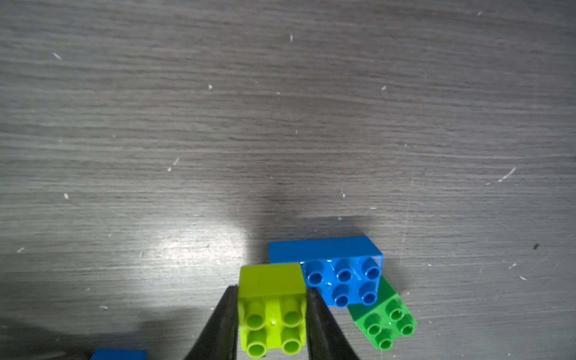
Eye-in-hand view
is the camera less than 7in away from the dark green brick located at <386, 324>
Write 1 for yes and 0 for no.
1
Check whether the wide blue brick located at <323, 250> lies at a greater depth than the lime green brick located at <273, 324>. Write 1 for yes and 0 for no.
1
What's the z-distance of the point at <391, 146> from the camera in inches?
The camera is 4.5in from the point at <391, 146>.
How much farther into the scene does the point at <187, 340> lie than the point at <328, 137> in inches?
It's 1.2in farther away.
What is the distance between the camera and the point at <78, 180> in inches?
It's 4.1in away.
